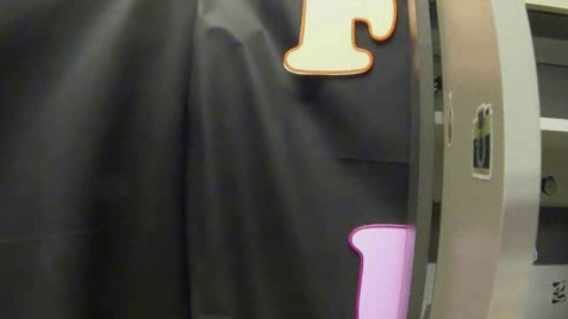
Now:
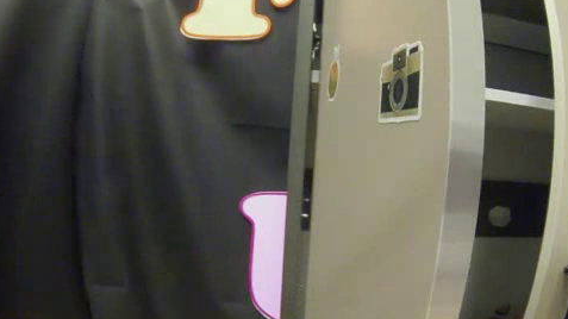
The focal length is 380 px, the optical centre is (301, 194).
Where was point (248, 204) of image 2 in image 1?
[357, 236]
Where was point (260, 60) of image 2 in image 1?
[366, 94]
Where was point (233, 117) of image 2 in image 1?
[343, 151]
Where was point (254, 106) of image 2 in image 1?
[361, 141]
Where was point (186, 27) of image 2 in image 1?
[288, 62]
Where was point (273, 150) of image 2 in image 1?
[382, 184]
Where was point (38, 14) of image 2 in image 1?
[140, 51]
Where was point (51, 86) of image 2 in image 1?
[158, 121]
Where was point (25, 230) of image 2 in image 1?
[136, 260]
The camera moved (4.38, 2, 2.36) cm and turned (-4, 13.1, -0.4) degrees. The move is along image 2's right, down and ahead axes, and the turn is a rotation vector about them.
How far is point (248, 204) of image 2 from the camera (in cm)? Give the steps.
In image 1: (357, 236)
Lens distortion: too large to triangulate
Depth: about 73.1 cm
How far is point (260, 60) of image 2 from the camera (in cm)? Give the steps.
In image 1: (366, 94)
Lens distortion: too large to triangulate
Depth: about 69.4 cm
